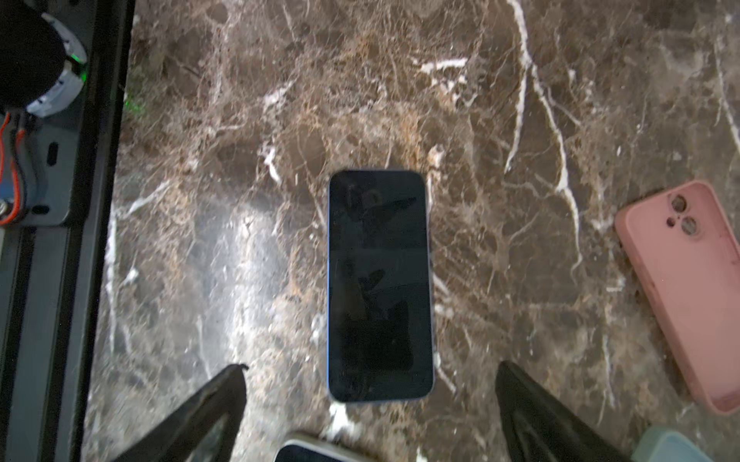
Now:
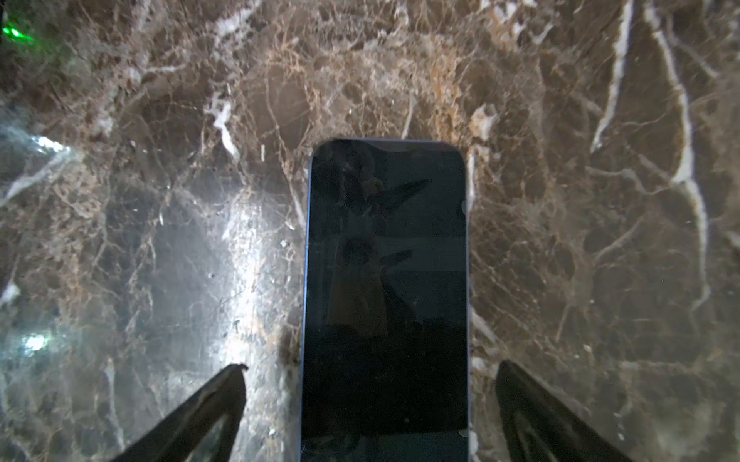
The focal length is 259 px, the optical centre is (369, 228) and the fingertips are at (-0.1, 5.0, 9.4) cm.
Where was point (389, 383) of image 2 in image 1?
[382, 323]
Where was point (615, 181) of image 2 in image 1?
[520, 191]
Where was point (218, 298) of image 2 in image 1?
[270, 273]
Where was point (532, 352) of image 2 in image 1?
[472, 300]
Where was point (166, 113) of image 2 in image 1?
[233, 155]
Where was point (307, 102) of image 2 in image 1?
[324, 146]
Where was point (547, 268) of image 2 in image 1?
[480, 247]
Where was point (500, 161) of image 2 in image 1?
[447, 180]
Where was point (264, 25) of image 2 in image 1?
[294, 98]
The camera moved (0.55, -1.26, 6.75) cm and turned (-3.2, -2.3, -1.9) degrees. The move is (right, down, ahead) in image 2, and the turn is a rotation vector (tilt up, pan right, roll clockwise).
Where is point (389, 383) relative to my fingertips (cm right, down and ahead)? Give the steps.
Match in image 1: (382, 323)
Lens distortion: small
With the camera's turn undone = (382, 323) rotated by (3.2, 2.3, 1.9) degrees = (389, 308)
Shift in y = 308 − 383 = -75 px
Pixels from centre = 308 − 228 = 80 px
Depth = (focal length × move down − pixels from centre × move ahead) / shift = (259 × (-1.26) − 80 × 6.75) / (-75) = (-326.34 − 540) / (-75) = -866.34 / (-75) = 11.6 cm
Right of the camera ≈ 0.9 cm
Down from the camera ≈ 6.5 cm
From the fingertips = (right, down, depth) − fingertips = (0.9, 6.5, 11.6) − (-0.1, 5.0, 9.4) = (1.0, 1.5, 2.2) cm
If I closed now, would that point be between the fingertips? no
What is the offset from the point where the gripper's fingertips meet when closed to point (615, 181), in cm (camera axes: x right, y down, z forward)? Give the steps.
Match in image 1: (520, 191)
Lens distortion: small
With the camera's turn undone = (520, 191) rotated by (3.2, 2.3, 1.9) degrees = (537, 180)
Shift in x = 537 − 615 = -78 px
Pixels from centre = 537 − 369 = 168 px
Depth = (focal length × move right − pixels from centre × move ahead) / shift = (259 × 0.55 − 168 × 6.75) / (-78) = (142.45 − 1134) / (-78) = -991.55 / (-78) = 12.7 cm
Right of the camera = (x − centre x) × depth / focal length = (615 − 369) × 12.7 / 259 = 12.1 cm
Down from the camera = (y − centre y) × depth / focal length = (181 − 228) × 12.7 / 259 = -2.3 cm
From the fingertips = (right, down, depth) − fingertips = (12.1, -2.3, 12.7) − (-0.1, 5.0, 9.4) = (12.2, -7.3, 3.3) cm
If I closed now, would that point be between the fingertips? no
